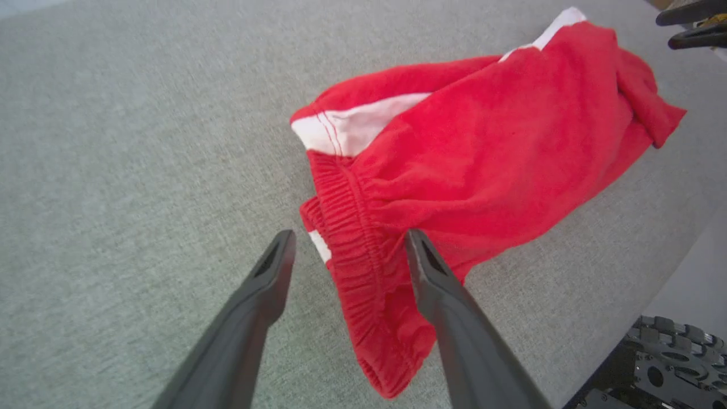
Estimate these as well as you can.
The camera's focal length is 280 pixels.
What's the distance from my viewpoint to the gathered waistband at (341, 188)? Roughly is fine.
Approximately 14 cm.
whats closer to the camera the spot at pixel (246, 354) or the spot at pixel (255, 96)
The nearer one is the spot at pixel (246, 354).
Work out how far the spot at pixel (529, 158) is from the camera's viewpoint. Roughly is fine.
Roughly 16 cm from the viewpoint.
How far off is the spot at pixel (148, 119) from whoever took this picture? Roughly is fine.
Approximately 17 cm.
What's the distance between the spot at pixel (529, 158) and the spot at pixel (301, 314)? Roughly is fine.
roughly 16 cm
